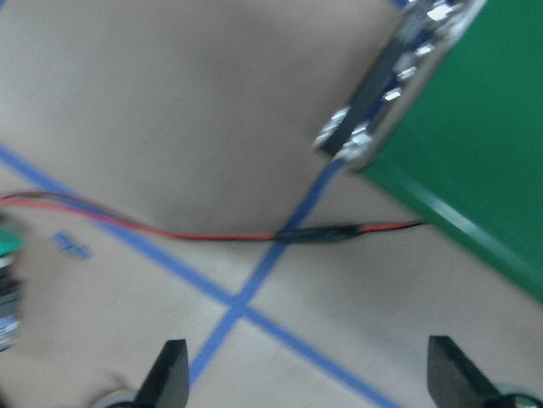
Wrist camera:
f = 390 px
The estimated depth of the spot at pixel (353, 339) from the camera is 27.3 cm.
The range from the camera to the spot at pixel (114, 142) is 26.1 cm.
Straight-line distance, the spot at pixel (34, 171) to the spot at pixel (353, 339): 24.2 cm.
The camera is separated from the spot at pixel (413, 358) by 27.5 cm.
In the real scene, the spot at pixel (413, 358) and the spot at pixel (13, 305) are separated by 27.4 cm, point to point.
